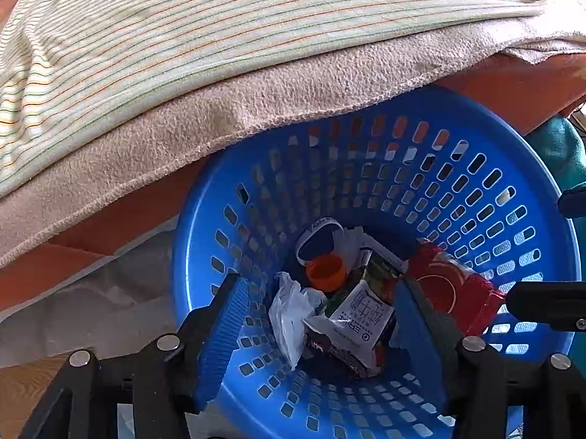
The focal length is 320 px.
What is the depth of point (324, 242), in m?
0.378
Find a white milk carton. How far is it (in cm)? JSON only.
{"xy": [361, 314], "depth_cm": 32.7}
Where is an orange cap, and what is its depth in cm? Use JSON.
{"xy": [328, 270], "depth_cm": 36.4}
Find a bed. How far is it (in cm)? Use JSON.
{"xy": [215, 33], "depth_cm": 13.4}
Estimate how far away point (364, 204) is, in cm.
35.2
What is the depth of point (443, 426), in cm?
14.4
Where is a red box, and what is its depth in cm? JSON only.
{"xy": [453, 296], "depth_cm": 24.5}
